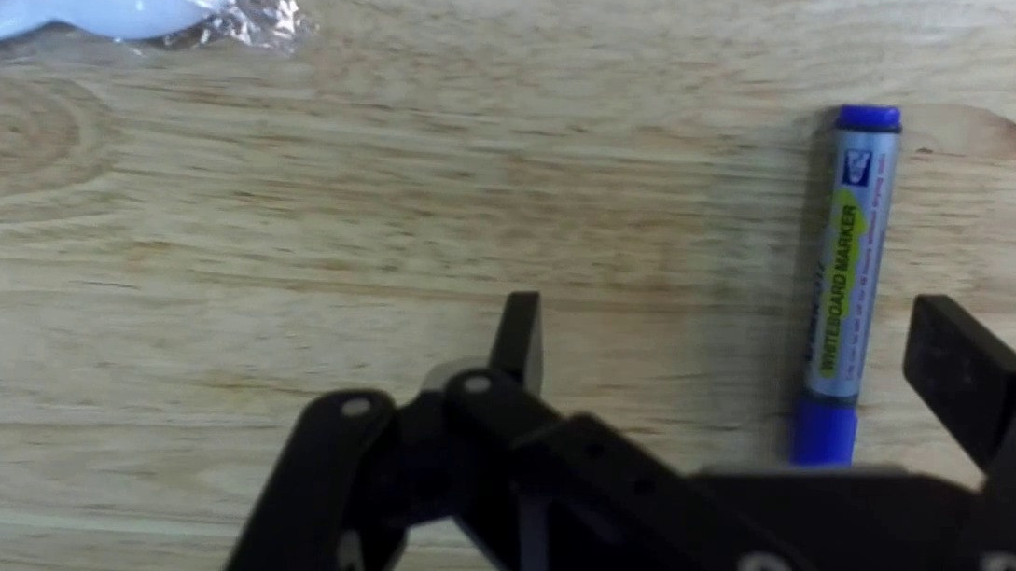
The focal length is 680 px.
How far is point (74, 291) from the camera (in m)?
0.209
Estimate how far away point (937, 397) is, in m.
0.147
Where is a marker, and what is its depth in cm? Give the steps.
Position in the image: (869, 124)
Edges: (815, 281), (875, 290)
Size in pixels = sqrt((875 - 815)**2 + (290 - 281)**2) = 61 px
True size ~ 1.7 cm
Distance = focal length * true size / size in pixels = 680 * 1.7 / 61 = 19.0 cm
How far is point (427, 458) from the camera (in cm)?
11.2
